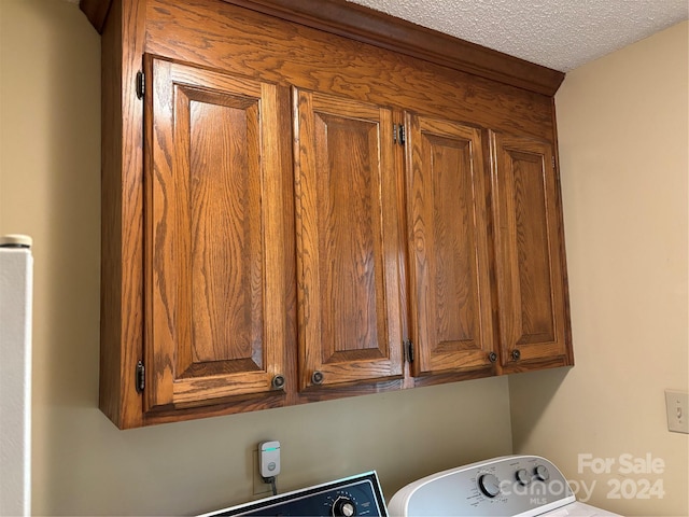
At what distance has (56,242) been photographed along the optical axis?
4.13ft

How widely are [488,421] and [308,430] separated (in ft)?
2.58

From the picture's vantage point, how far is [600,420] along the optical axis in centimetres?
172

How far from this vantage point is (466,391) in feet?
6.34

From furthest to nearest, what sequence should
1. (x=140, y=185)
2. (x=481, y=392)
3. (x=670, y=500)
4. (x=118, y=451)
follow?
(x=481, y=392) → (x=670, y=500) → (x=118, y=451) → (x=140, y=185)

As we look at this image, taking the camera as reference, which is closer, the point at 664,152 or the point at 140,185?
the point at 140,185

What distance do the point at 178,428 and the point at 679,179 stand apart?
1.62 m

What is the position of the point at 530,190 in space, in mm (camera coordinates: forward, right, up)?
(1753, 638, 235)

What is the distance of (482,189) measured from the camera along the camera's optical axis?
162 cm

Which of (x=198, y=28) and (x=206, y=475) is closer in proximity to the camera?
(x=198, y=28)

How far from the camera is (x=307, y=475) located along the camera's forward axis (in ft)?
5.09

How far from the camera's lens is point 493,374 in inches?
61.9

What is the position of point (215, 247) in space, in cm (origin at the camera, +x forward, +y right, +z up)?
(114, -29, 3)

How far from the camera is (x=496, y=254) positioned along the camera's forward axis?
1604 mm

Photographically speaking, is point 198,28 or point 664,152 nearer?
point 198,28

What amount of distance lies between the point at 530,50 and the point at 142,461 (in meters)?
1.68

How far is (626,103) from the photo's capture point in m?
1.67

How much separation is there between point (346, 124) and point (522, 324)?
2.85 feet

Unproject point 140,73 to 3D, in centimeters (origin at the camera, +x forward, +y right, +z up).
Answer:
(110, -44, 40)

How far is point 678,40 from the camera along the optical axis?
5.04 ft

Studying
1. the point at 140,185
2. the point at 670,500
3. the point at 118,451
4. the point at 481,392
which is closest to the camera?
the point at 140,185

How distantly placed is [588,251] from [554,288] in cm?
17

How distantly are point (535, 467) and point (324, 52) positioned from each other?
57.0 inches
